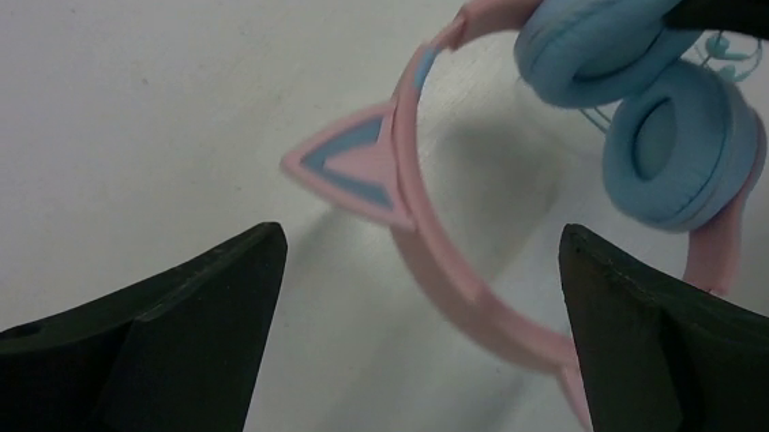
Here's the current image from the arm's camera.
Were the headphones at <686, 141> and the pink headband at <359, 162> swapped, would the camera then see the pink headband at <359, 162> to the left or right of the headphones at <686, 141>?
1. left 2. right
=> 2
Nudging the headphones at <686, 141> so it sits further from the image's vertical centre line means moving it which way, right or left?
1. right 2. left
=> 1
